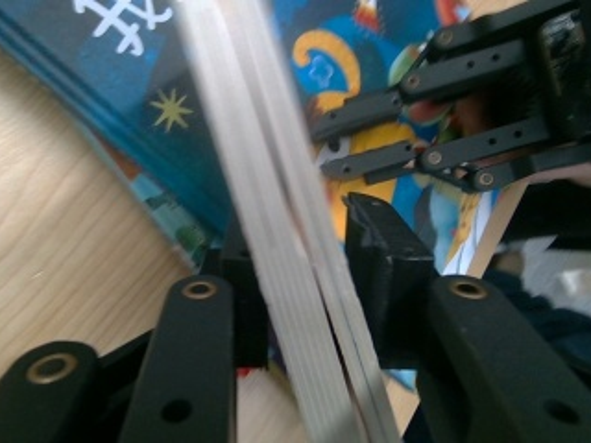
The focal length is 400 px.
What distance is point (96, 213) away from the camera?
6.56 inches

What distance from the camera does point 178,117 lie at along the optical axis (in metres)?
0.160

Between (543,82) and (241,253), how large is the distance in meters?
0.159

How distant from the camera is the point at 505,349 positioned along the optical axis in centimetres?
6.0

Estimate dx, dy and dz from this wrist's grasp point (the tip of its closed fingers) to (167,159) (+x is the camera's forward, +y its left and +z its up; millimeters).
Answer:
(44, 53, 27)

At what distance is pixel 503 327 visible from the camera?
2.53 inches

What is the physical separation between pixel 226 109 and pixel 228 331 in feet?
0.131

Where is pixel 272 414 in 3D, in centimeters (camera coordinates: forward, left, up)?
(20.6, 1.2, -10.0)

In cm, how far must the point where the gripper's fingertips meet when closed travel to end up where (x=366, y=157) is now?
7.9

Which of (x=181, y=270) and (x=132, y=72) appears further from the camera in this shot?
(x=181, y=270)

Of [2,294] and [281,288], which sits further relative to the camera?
[2,294]

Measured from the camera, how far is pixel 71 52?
0.457ft

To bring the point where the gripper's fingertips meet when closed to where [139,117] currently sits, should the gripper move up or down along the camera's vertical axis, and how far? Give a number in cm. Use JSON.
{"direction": "up", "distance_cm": 4.2}

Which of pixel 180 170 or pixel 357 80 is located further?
pixel 357 80

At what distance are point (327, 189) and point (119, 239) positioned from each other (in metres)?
0.100

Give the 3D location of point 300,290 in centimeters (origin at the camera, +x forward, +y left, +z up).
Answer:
(7.5, -0.1, -1.3)

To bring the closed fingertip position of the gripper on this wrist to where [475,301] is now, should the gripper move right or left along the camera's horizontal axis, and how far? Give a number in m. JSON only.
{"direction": "right", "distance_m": 0.029}

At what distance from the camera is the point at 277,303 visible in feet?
0.242

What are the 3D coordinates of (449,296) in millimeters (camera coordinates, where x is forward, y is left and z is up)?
(72, -27, -13)

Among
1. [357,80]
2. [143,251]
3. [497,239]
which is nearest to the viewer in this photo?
[143,251]

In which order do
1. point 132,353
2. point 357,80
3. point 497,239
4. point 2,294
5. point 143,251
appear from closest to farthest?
1. point 132,353
2. point 2,294
3. point 143,251
4. point 357,80
5. point 497,239

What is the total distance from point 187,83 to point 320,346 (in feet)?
0.422

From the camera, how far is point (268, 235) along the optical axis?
74mm

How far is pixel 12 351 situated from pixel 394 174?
0.181m

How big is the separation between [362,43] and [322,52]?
0.098ft

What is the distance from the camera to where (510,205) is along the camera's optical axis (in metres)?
0.335

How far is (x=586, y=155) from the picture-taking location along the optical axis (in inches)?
6.56
